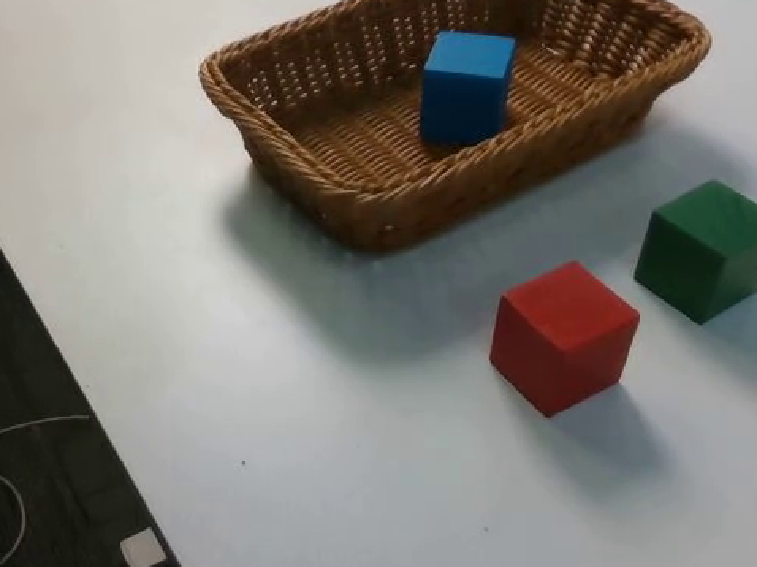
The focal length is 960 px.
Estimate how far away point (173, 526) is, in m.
0.465
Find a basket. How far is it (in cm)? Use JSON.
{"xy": [369, 201], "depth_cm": 52.7}
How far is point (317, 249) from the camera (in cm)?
59.8
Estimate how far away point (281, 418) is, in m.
0.507
